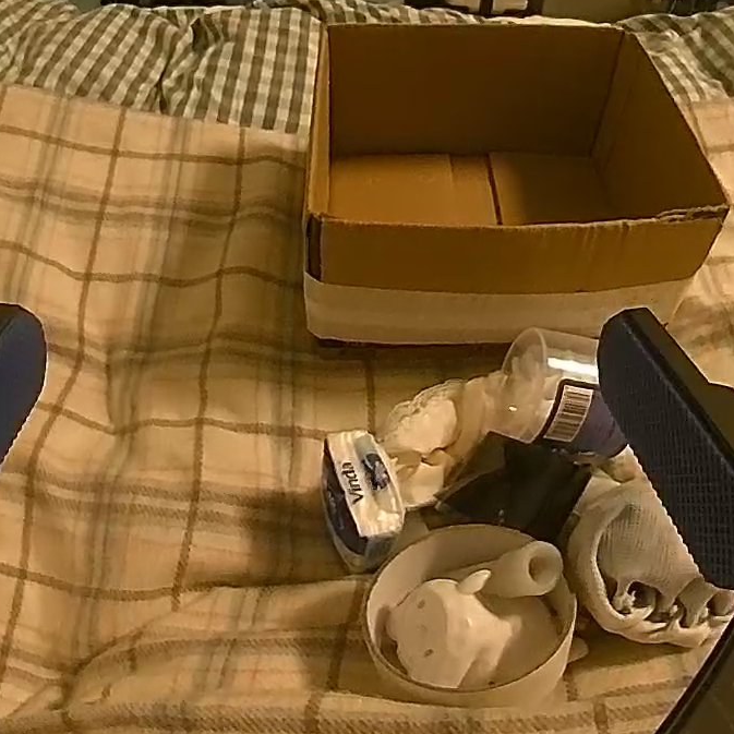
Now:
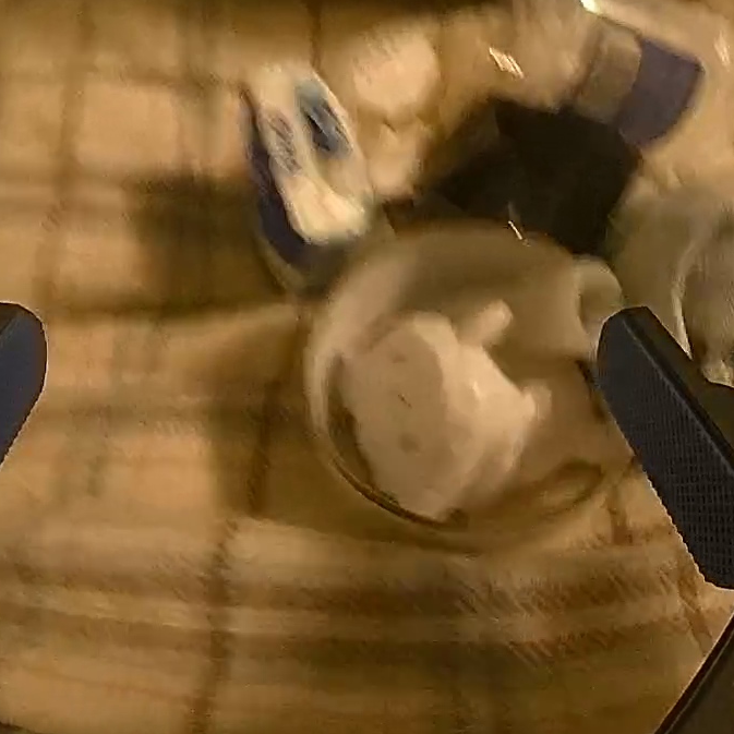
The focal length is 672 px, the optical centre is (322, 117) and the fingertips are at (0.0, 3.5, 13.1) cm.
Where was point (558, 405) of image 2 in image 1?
[527, 627]
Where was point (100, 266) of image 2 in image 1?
[221, 554]
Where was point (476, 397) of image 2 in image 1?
[469, 624]
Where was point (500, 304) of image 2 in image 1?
[484, 569]
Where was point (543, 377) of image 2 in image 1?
[516, 612]
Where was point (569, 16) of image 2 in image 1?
[542, 378]
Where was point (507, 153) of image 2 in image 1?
[499, 473]
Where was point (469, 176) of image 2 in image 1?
[473, 489]
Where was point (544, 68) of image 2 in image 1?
[526, 413]
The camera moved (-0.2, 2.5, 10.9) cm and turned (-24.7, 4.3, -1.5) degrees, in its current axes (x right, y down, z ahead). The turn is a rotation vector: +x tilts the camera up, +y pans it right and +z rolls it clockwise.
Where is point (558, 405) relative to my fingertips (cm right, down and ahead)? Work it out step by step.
Same point in image 1: (527, 627)
Lens distortion: too large to triangulate
Estimated depth ≈ 14.2 cm
Right of the camera ≈ 5.6 cm
Down from the camera ≈ 6.8 cm
Offset = (right, down, depth) - fingertips = (5.6, 6.8, 14.2) - (0.0, 3.5, 13.1) = (5.6, 3.3, 1.1) cm
Between the fingers? no
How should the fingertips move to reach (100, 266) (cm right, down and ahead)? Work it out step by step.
Same point in image 1: (221, 554)
Lens distortion: too large to triangulate
Estimated depth ≈ 19.8 cm
Right of the camera ≈ -6.9 cm
Down from the camera ≈ 4.7 cm
Offset = (right, down, depth) - fingertips = (-6.9, 4.7, 19.8) - (0.0, 3.5, 13.1) = (-6.9, 1.2, 6.7) cm
Between the fingers? no
